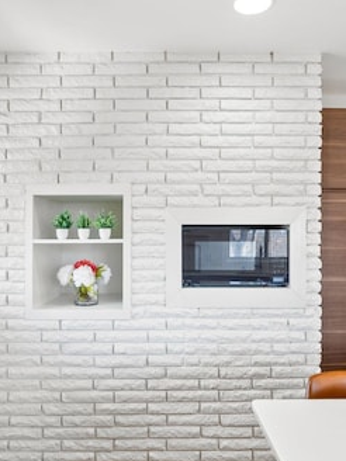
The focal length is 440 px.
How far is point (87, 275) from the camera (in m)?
2.57
